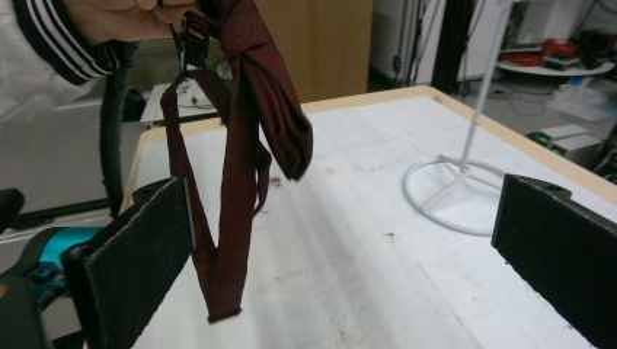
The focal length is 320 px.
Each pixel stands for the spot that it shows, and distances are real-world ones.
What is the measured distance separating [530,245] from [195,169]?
0.412 m

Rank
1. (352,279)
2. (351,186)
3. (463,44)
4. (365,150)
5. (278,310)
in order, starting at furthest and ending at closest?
(463,44), (365,150), (351,186), (352,279), (278,310)

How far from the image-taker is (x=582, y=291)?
64 mm

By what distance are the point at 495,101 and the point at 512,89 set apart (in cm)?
30.7

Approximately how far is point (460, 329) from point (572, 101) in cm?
265.6

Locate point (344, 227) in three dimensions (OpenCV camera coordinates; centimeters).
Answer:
(3.7, 5.5, 32.6)

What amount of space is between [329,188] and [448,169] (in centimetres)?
15.9

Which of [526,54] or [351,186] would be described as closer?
[351,186]

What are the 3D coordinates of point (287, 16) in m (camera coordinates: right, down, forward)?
(-0.116, -0.869, 1.740)

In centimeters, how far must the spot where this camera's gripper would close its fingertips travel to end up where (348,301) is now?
17.6

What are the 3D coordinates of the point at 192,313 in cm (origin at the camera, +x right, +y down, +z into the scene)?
(-9.3, 11.3, 25.4)

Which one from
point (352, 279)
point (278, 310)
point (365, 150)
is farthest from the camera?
point (365, 150)

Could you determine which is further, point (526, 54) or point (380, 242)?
point (526, 54)

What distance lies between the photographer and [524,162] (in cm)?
41.1

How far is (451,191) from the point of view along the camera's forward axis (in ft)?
1.211

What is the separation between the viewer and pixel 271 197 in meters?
0.373

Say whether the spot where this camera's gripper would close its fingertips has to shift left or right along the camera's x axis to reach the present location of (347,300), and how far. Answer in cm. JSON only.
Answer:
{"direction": "right", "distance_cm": 2.3}

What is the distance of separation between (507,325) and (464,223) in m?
0.110

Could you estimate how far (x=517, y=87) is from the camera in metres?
2.488

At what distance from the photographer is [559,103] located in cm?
215.4

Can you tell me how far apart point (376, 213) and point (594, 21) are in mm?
3413

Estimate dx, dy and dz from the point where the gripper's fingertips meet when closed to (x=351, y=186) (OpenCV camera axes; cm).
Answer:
(4.3, 0.9, 27.0)

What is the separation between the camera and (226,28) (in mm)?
138

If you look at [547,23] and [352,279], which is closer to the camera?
[352,279]

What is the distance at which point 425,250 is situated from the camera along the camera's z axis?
11.70 inches

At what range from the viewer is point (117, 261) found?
58 millimetres

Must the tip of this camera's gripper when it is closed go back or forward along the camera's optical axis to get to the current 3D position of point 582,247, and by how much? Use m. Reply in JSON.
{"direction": "back", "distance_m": 0.049}
